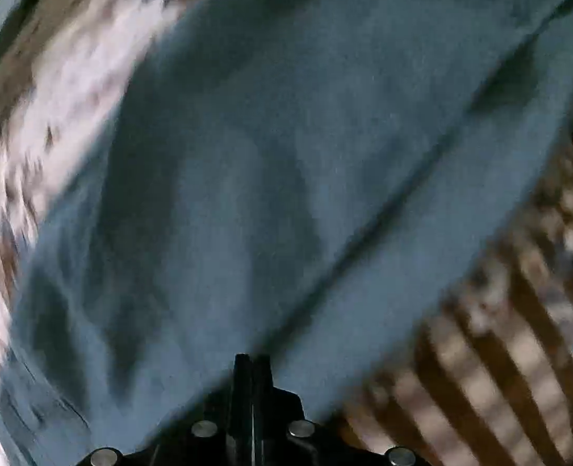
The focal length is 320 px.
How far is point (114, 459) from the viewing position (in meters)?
0.05

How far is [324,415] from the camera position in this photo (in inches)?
6.28

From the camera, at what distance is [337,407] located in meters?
0.16

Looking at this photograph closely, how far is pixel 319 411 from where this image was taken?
0.524ft

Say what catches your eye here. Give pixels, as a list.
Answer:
- pant leg (278,161)

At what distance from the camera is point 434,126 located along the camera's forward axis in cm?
13.6

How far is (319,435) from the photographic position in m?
0.07

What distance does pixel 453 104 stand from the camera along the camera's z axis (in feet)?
0.43

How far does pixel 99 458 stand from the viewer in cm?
4.8
